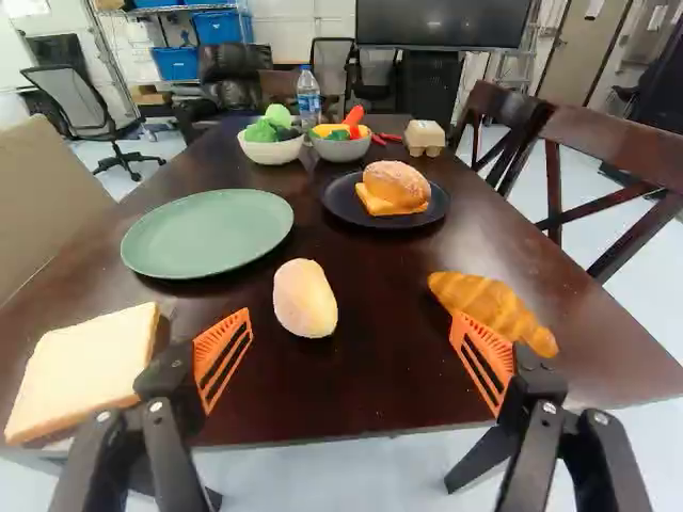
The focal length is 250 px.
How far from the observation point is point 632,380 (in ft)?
0.77

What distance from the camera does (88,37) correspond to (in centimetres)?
290.4

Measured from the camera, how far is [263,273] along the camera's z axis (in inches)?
13.77

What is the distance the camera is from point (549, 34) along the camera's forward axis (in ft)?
10.42

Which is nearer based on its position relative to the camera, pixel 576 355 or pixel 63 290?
pixel 576 355

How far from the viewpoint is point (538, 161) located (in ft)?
8.75

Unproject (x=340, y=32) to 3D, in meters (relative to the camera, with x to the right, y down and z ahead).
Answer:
(-0.133, -2.934, 3.149)

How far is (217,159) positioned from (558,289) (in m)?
0.78

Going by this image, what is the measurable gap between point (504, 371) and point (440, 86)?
11.413 ft

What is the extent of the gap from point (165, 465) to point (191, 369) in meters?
0.04

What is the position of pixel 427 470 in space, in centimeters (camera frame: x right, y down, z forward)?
(22.4, 60.8, 73.6)

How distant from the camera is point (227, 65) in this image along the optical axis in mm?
2352

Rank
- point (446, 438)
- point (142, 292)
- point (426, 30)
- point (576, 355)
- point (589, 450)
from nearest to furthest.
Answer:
1. point (589, 450)
2. point (576, 355)
3. point (142, 292)
4. point (446, 438)
5. point (426, 30)

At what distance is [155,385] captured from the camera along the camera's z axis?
0.10 m

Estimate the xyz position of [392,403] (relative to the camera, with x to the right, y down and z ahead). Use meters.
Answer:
(0.036, 0.123, 0.224)

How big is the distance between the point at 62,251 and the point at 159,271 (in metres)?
0.21

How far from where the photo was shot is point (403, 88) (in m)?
2.84

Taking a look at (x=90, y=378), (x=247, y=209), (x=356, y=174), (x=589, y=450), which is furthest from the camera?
(x=356, y=174)

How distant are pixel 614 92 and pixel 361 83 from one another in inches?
144.71

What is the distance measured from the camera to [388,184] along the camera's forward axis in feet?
1.42

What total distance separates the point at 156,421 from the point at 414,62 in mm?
3464

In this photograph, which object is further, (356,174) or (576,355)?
(356,174)

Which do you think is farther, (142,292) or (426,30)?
(426,30)
